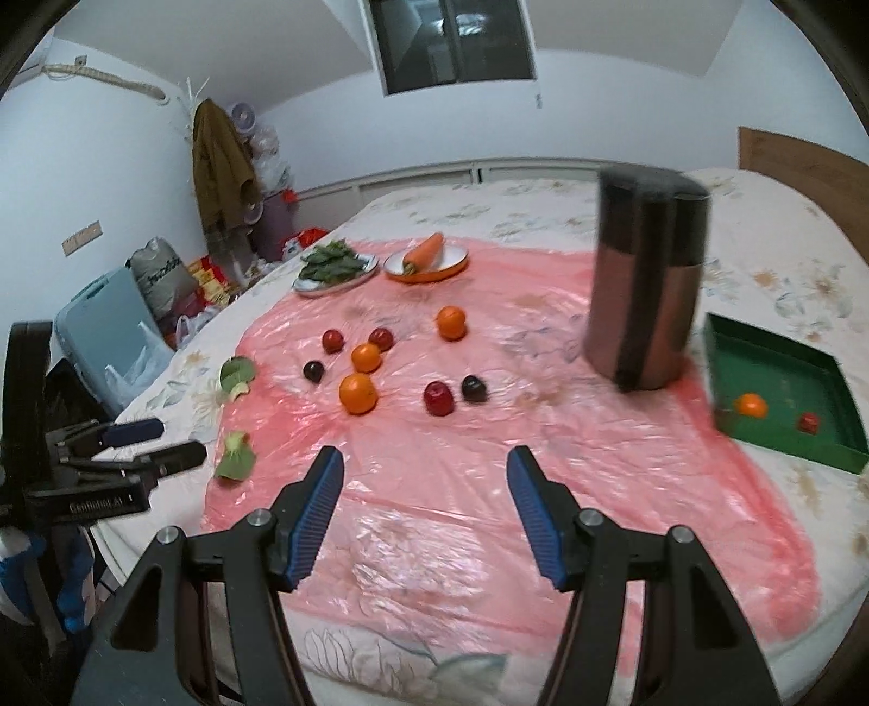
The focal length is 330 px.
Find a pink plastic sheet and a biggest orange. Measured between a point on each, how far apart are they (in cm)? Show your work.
Pink plastic sheet: at (427, 555), depth ≈ 20.8 cm
Biggest orange: at (357, 393), depth ≈ 35.8 cm
Difference in the image plane ≈ 12.7 cm
Depth difference = 35.8 - 20.8 = 15.0 cm
Total distance = √(difference in the image plane² + depth difference²) = √(12.7² + 15.0²) = 19.7 cm
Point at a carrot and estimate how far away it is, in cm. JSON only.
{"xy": [421, 258], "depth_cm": 60.9}
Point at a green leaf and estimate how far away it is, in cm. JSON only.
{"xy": [239, 369], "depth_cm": 45.3}
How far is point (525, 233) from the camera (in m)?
0.746
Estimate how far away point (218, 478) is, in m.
0.292
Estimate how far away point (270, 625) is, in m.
0.043
